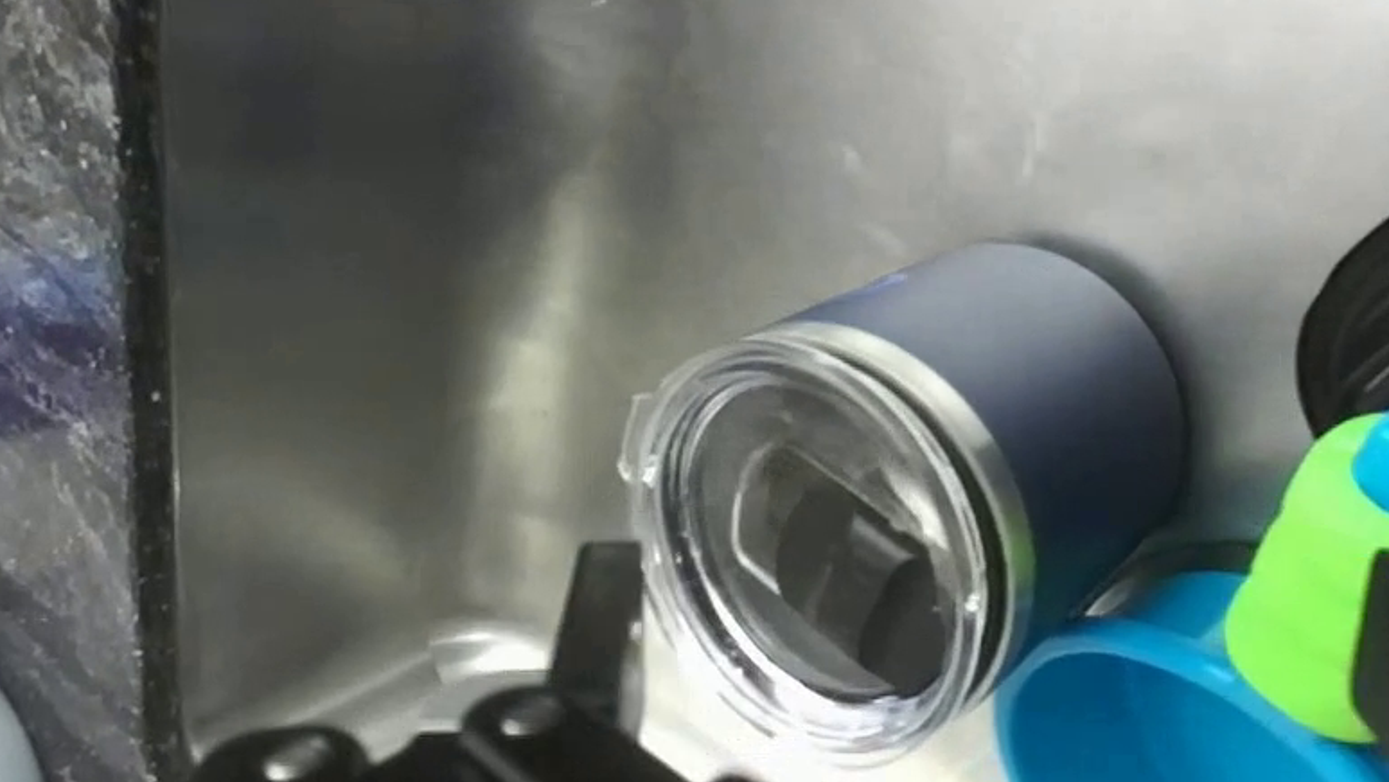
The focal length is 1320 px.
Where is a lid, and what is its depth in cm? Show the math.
Location: (823, 556)
Edge pixels: (680, 371), (943, 722)
Size in the image = √((943 - 680)² + (722 - 371)²) = 439 px
Actual size ≈ 8.5 cm
Distance = focal length × actual size / size in the image = 1320 × 8.5 / 439 = 25.6 cm
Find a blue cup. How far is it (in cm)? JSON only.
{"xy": [1174, 781], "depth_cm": 33.3}
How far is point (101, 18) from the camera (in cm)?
30.6
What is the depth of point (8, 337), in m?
0.38
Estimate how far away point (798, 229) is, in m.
0.36
